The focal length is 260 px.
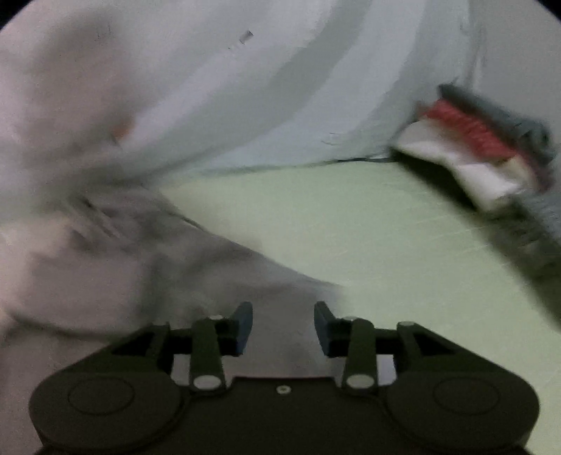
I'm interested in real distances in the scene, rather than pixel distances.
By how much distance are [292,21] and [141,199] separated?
448 millimetres

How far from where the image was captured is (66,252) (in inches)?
12.78

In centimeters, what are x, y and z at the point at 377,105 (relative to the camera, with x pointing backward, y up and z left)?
(-49.8, 30.1, -20.5)

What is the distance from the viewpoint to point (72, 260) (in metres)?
0.310

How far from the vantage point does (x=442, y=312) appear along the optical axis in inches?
9.58

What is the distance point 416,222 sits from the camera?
0.387 m

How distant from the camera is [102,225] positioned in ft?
1.246

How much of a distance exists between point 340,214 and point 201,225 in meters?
0.221

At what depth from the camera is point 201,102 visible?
1.384 feet

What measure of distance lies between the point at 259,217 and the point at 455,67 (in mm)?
654

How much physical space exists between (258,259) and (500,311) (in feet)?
1.042

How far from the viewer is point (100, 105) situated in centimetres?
36.7

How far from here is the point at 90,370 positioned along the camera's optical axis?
0.048 meters

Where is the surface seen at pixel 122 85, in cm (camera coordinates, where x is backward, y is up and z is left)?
(-36.3, 29.8, 31.3)

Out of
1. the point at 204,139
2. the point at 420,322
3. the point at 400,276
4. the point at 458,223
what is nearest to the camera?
the point at 420,322

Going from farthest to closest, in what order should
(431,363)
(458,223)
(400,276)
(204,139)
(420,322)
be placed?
(204,139)
(458,223)
(400,276)
(420,322)
(431,363)

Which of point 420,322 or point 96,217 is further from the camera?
point 96,217

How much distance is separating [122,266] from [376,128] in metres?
0.574

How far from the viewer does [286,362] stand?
0.215 metres

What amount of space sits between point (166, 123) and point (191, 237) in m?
0.255

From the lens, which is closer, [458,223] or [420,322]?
[420,322]

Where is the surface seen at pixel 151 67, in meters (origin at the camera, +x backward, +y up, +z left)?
(-0.361, 0.326, 0.252)

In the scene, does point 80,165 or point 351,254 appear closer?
point 351,254
